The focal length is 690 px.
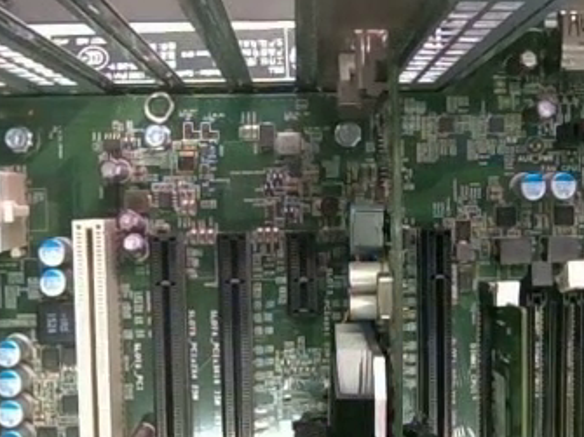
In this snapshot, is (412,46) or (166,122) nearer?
(412,46)

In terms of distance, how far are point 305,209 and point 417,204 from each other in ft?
0.114

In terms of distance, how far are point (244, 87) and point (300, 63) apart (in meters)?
0.035

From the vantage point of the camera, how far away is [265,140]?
0.214m

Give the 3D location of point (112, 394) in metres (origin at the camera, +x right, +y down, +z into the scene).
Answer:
(-0.054, 0.053, 0.208)

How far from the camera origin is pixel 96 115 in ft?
0.704

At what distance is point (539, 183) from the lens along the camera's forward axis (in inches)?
8.21

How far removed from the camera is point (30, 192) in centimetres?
21.4

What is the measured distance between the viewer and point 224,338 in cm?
21.4

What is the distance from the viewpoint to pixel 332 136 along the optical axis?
0.214 meters

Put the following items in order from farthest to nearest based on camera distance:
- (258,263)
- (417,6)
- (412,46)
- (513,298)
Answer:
(258,263) > (513,298) > (412,46) > (417,6)

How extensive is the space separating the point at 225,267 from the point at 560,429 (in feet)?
0.387

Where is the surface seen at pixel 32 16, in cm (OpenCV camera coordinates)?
(-4.9, -3.8, 13.2)

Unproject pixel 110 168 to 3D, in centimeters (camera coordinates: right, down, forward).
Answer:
(-5.5, -1.5, 21.4)

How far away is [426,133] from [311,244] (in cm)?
5.0

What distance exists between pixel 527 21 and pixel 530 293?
9.5 cm

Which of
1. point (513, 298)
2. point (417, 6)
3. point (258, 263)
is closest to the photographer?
point (417, 6)

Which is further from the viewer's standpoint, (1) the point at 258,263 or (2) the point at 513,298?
(1) the point at 258,263

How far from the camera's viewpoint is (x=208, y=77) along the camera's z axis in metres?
0.195

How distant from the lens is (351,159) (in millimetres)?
214

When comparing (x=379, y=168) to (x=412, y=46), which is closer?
(x=412, y=46)

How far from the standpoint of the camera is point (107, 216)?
0.703 ft

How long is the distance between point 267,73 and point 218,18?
58mm
